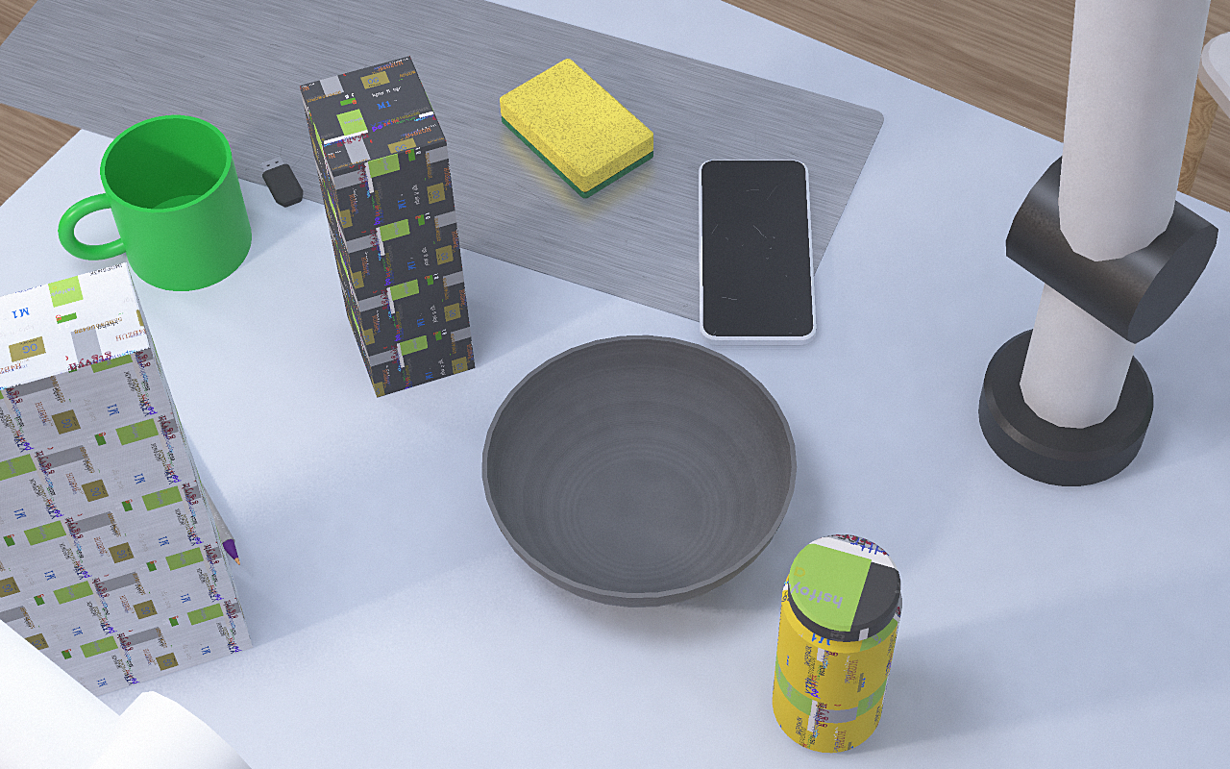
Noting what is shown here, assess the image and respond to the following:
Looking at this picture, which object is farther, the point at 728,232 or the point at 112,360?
the point at 728,232

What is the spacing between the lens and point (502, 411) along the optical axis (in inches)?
46.39

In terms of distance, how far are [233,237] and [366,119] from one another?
228 millimetres

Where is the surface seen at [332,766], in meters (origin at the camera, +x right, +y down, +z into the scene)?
(-0.156, 0.211, 1.113)

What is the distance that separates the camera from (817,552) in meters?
1.023

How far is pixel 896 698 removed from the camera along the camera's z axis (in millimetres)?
1131

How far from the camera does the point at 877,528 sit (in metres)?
1.196

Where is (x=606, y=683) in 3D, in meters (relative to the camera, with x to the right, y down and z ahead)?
(-0.005, 0.169, 1.139)

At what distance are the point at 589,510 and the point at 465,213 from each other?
25.1 centimetres

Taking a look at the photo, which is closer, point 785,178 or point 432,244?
point 432,244

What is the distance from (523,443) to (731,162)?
0.904ft

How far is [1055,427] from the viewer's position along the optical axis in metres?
1.194

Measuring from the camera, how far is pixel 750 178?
4.418 feet

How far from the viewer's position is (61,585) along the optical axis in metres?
1.045

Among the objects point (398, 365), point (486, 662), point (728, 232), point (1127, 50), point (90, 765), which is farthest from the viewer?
point (728, 232)

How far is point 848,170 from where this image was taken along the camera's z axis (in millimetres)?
1360

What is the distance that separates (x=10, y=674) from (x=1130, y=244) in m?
0.651
